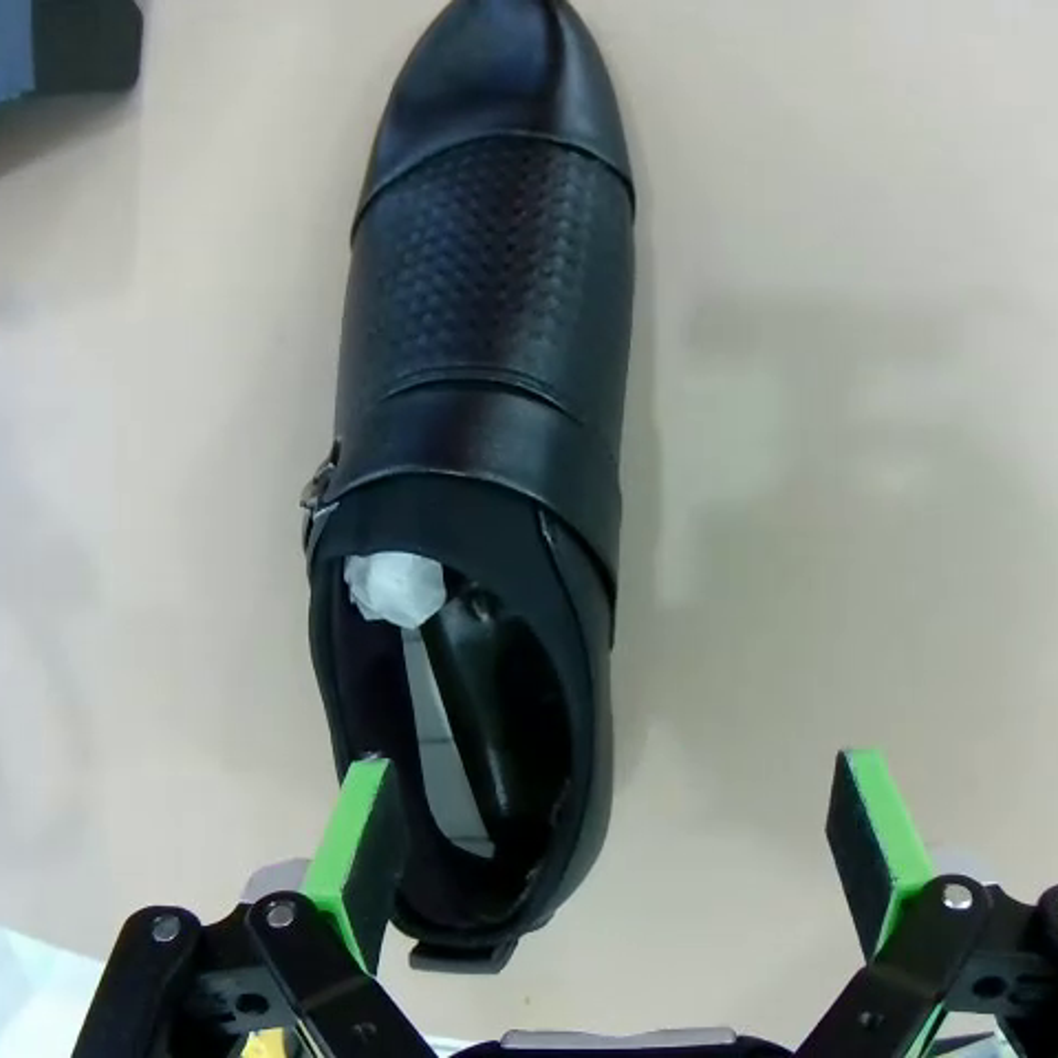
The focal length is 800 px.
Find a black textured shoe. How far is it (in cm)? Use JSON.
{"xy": [461, 505], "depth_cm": 16.0}
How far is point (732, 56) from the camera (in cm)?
21.5
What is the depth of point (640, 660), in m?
0.254
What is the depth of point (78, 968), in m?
0.475
